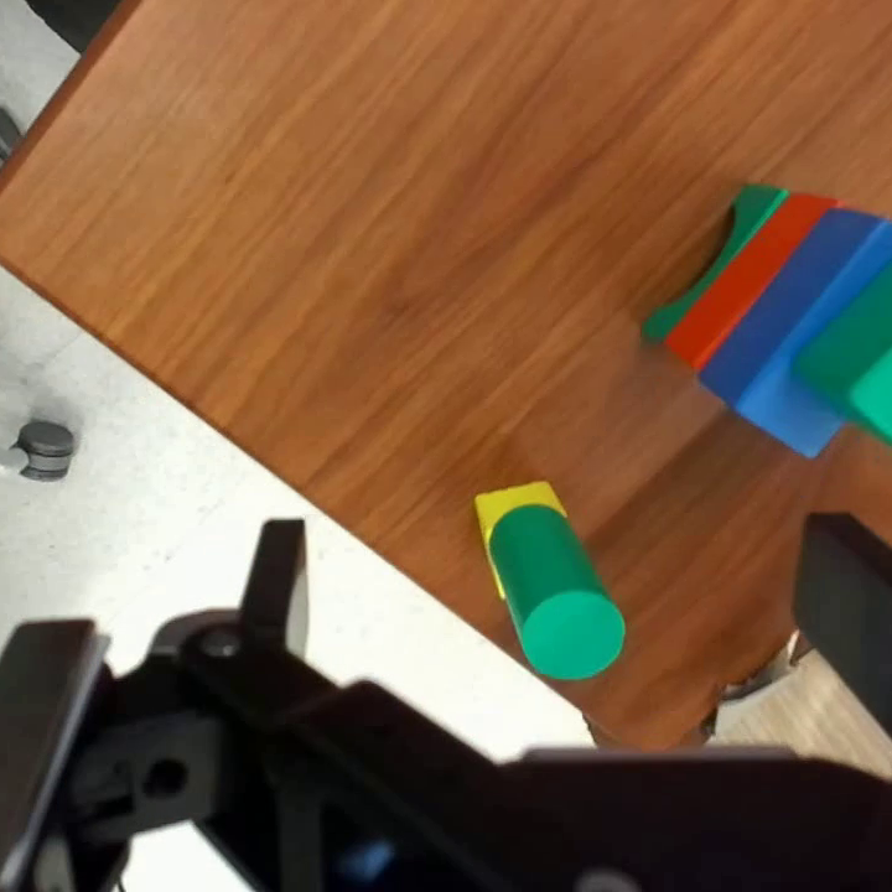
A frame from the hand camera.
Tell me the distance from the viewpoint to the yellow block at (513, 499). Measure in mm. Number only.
325
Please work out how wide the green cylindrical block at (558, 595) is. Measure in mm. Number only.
27
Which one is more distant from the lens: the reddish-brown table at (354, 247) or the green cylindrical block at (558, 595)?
reddish-brown table
